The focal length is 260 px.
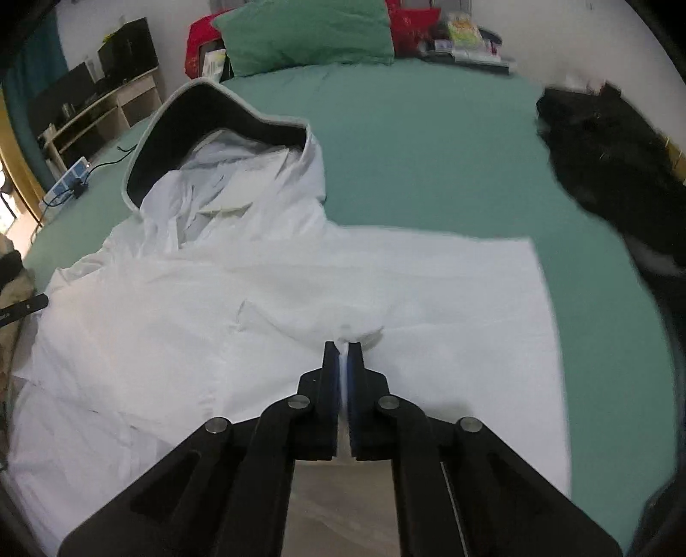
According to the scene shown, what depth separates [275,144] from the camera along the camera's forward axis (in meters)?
0.216

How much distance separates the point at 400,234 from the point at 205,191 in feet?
0.572

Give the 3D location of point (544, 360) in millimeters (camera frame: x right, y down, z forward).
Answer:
(107, 39, 106)

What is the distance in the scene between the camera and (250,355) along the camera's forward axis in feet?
0.402

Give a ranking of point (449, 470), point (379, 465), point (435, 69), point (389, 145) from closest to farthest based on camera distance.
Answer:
point (449, 470) → point (379, 465) → point (389, 145) → point (435, 69)

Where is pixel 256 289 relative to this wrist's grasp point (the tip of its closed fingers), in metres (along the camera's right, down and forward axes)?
(-0.049, -0.035, 0.013)

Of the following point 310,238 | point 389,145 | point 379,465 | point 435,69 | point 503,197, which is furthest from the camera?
point 435,69

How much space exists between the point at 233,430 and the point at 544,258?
0.206 m

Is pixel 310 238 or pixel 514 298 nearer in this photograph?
pixel 514 298

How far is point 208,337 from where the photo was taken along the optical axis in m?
0.130

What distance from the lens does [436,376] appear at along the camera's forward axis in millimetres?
110

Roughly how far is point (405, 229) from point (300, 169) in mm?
101

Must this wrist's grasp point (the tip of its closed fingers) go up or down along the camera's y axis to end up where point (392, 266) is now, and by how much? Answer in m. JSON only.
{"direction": "up", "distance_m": 0.048}

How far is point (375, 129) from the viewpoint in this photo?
269 millimetres

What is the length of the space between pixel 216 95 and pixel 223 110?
0.83 inches

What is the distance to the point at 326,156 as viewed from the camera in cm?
23.9

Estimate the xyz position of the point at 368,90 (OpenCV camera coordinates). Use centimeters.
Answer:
(4.8, -35.2, 38.0)

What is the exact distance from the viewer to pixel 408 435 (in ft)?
0.204

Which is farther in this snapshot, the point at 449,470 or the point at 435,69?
the point at 435,69

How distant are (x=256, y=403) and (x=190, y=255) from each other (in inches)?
4.52

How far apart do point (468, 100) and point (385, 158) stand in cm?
30.0

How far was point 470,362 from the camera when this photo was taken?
112mm

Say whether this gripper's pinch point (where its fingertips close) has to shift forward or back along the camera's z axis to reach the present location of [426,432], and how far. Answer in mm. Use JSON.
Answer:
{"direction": "back", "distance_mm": 66}

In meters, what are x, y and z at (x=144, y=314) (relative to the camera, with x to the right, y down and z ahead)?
(-0.133, 0.019, 0.142)

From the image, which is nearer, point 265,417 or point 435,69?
point 265,417

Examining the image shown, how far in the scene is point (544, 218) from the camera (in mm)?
170

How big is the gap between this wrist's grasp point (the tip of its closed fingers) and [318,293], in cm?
3.6
